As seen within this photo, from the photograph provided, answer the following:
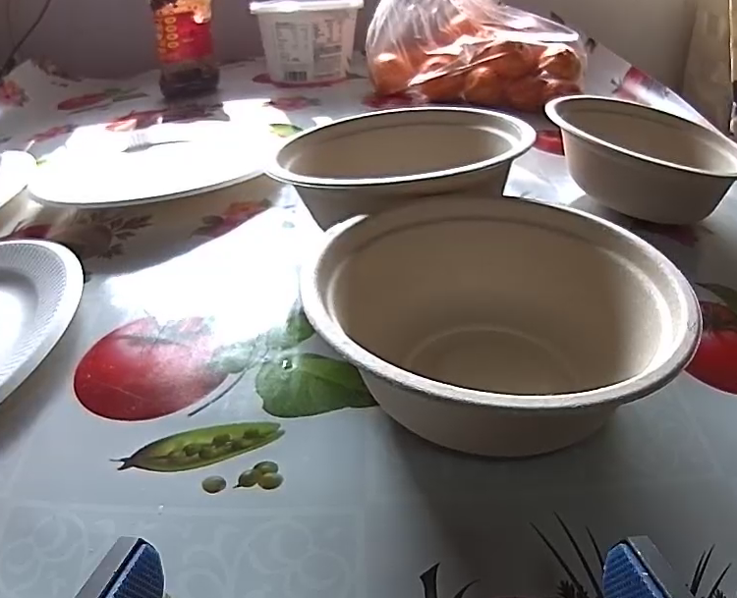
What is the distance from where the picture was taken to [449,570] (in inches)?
6.00

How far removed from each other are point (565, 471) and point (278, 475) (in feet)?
0.30

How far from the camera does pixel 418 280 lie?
0.24 m

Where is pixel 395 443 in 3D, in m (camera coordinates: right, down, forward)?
(0.009, 0.047, 0.194)

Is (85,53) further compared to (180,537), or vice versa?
(85,53)

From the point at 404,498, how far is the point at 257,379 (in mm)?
77

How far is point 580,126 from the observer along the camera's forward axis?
36.2 cm

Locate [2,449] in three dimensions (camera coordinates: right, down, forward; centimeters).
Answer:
(-13.9, 5.2, 19.3)

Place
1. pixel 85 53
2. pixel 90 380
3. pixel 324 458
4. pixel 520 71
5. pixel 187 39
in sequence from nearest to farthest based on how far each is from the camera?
pixel 324 458, pixel 90 380, pixel 520 71, pixel 187 39, pixel 85 53

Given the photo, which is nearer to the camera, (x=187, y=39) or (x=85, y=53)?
(x=187, y=39)

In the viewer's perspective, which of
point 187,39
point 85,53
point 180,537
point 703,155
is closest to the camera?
point 180,537

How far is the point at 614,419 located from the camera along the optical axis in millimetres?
199

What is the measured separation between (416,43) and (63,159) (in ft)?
1.08

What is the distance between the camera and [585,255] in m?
0.23

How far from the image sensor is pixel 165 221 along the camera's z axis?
0.34m

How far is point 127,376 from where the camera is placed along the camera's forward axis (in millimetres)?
226

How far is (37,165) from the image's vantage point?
1.506ft

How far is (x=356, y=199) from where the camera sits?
0.25 meters

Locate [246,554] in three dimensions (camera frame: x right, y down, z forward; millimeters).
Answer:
(-35, 72, 159)

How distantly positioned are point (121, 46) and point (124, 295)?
64.8 cm

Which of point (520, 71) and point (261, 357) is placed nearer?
point (261, 357)

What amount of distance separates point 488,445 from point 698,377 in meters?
0.11

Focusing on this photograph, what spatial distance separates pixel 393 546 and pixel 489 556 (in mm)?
28
